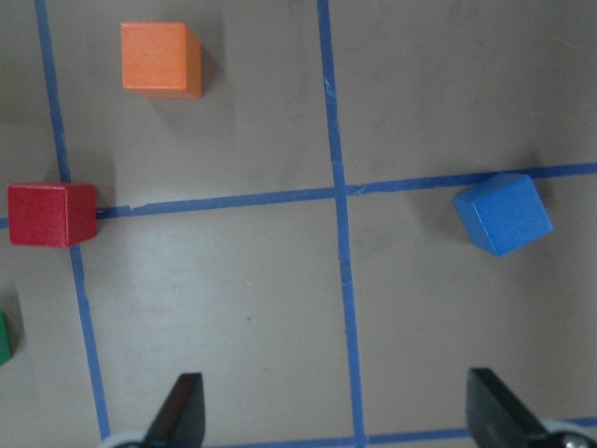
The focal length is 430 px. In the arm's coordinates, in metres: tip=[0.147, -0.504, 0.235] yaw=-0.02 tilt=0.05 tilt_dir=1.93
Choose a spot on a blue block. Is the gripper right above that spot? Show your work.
Blue block: pixel (502, 214)
Going straight down, the gripper lands at: (319, 270)
Gap right in the image ≈ 0.142 m
Gap up in the image ≈ 0.051 m
Image right, in the arm's axes = (cos(yaw), sin(yaw)) = (cos(-0.02), sin(-0.02)) = (1.000, -0.020)
Image up, in the arm's axes = (-sin(yaw), cos(yaw)) = (0.020, 1.000)
Move = gap right × image right + gap up × image up = 0.142 × (1.000, -0.020) + 0.051 × (0.020, 1.000) = (0.143, 0.048) m
Goal = tip + move = (0.147, -0.504) + (0.143, 0.048) = (0.290, -0.456) m
Distance to move = √(0.143² + 0.048²) = 0.151 m
Lined up (within 0.02 m)? 0.151 ≥ 0.02, so no
